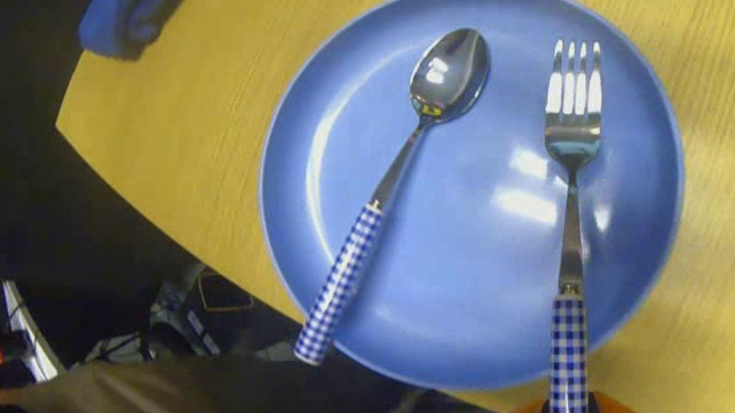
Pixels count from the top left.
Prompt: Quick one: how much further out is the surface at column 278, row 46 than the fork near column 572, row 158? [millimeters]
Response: 112 mm

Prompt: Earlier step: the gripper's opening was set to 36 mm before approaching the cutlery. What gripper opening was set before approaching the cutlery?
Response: 36 mm

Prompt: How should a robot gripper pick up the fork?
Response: Grip it gently but firmly by its checkered handle, keeping clear of the tines.

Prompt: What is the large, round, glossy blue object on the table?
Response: It is a plate.

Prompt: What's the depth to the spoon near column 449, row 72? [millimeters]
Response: 198 mm

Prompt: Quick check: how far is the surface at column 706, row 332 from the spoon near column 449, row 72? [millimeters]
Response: 186 mm

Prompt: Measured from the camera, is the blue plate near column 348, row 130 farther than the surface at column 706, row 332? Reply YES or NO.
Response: YES

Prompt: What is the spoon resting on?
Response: The blue plate

